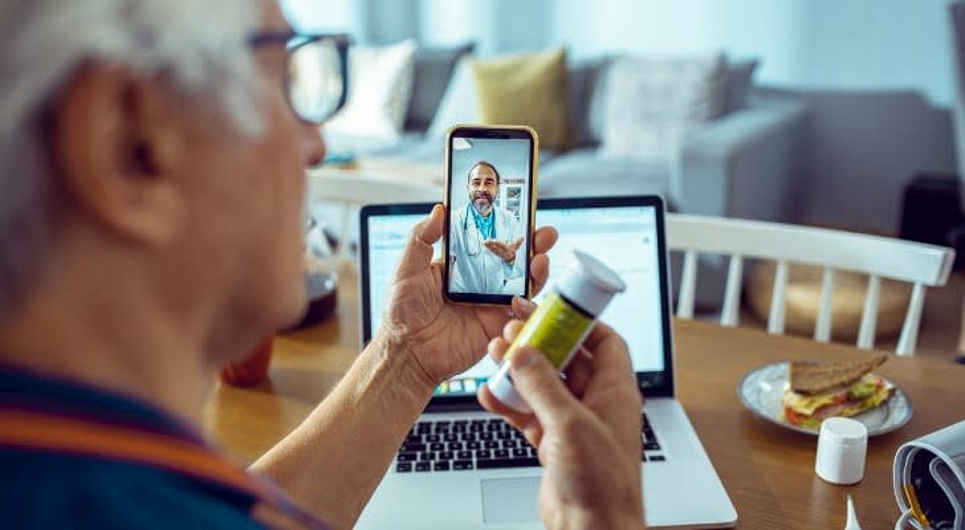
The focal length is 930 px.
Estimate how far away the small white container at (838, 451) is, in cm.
97.4
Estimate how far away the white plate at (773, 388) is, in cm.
112.0
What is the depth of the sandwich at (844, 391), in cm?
110.1
